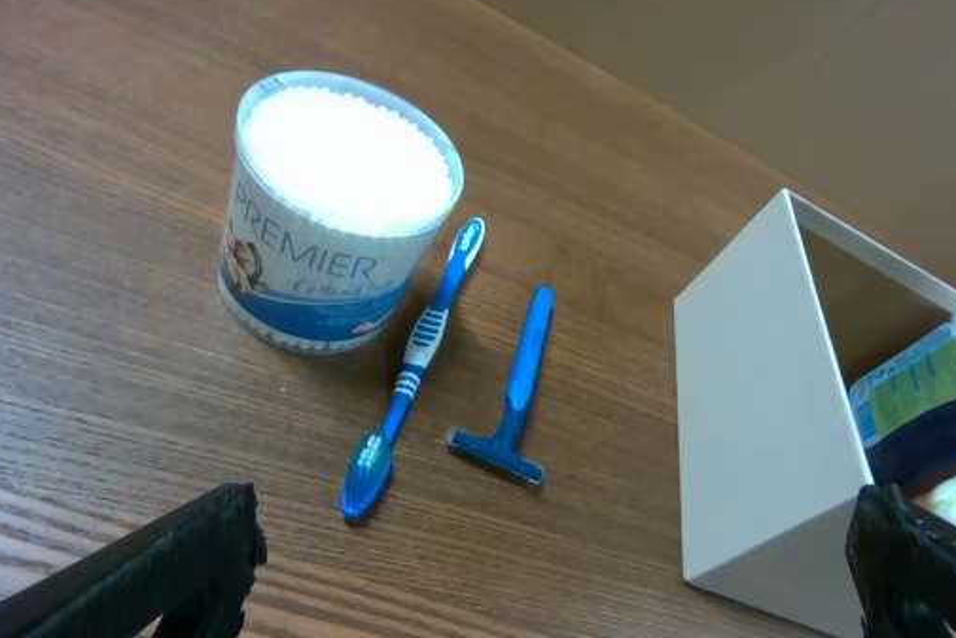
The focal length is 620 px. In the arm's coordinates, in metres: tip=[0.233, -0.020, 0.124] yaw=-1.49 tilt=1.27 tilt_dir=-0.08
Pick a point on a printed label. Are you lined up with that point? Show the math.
Printed label: at (311, 260)
Going straight down, the gripper lands: below the picture
Error right in the picture ≈ -0.050 m
Error up in the picture ≈ 0.112 m
Picture right, in the arm's axes = (cos(yaw), sin(yaw)) = (cos(-1.49), sin(-1.49)) = (0.081, -0.997)
Picture up, in the arm's axes = (-sin(yaw), cos(yaw)) = (0.997, 0.081)
Move = error right × picture right + error up × picture up = -0.050 × (0.081, -0.997) + 0.112 × (0.997, 0.081) = (0.108, 0.059) m
Target = tip + move = (0.233, -0.020) + (0.108, 0.059) = (0.341, 0.039) m
Length of the move = √(0.108² + 0.059²) = 0.123 m
Lined up (within 0.02 m)? 0.123 ≥ 0.02, so no
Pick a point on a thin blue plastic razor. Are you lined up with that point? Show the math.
Thin blue plastic razor: at (515, 383)
Going straight down, the gripper lands: below the picture
Error right in the picture ≈ 0.050 m
Error up in the picture ≈ 0.130 m
Picture right, in the arm's axes = (cos(yaw), sin(yaw)) = (cos(-1.49), sin(-1.49)) = (0.081, -0.997)
Picture up, in the arm's axes = (-sin(yaw), cos(yaw)) = (0.997, 0.081)
Move = error right × picture right + error up × picture up = 0.050 × (0.081, -0.997) + 0.130 × (0.997, 0.081) = (0.134, -0.039) m
Target = tip + move = (0.233, -0.020) + (0.134, -0.039) = (0.367, -0.059) m
Length of the move = √(0.134² + (-0.039)²) = 0.140 m
Lined up (within 0.02 m)? 0.140 ≥ 0.02, so no
